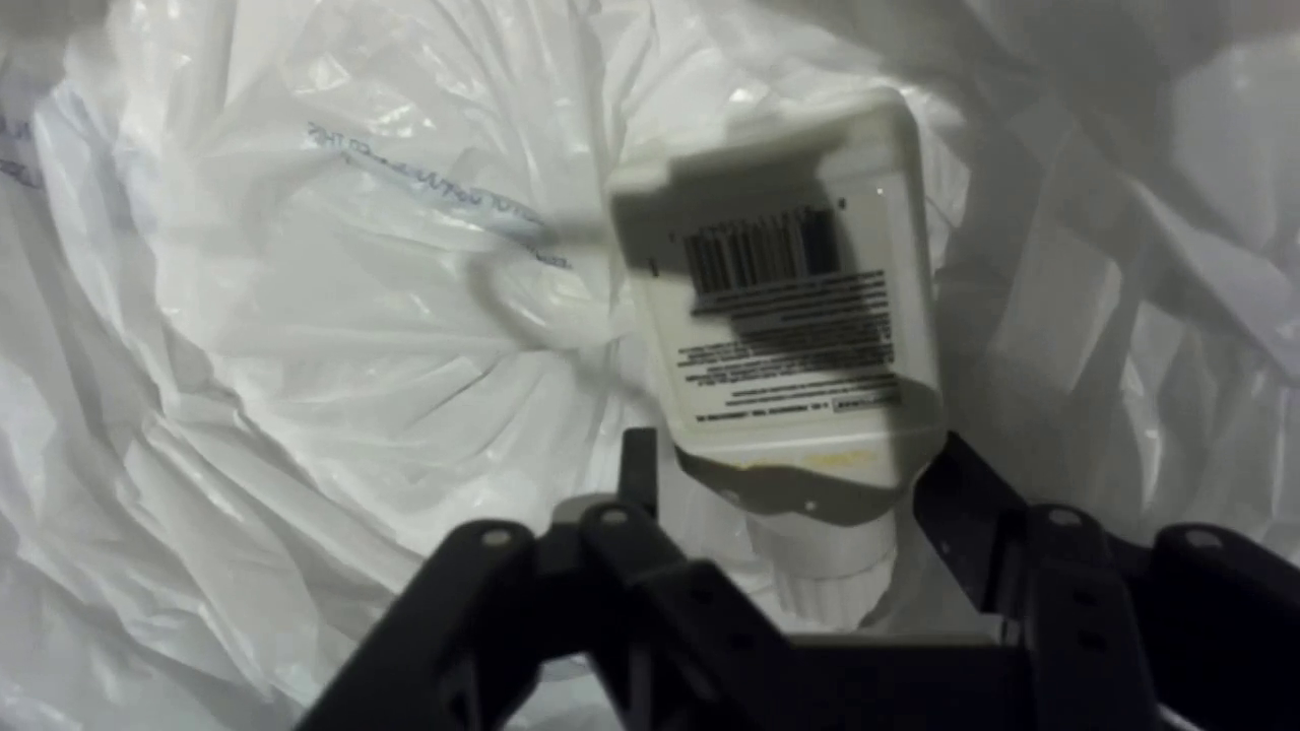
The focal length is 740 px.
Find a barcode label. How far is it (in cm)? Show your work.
Position in the image: (752, 252)
Endpoints: (687, 263), (835, 238)
Size in the image = √((835 - 687)² + (263 - 238)²) = 150 px
Physical size ≈ 2.5 cm
Depth = focal length × physical size / size in the image = 740 × 2.5 / 150 = 12.3 cm
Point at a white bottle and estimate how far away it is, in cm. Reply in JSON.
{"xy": [769, 214], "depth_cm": 12.4}
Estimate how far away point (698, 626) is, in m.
0.090
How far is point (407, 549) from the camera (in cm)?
22.8
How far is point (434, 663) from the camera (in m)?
0.089
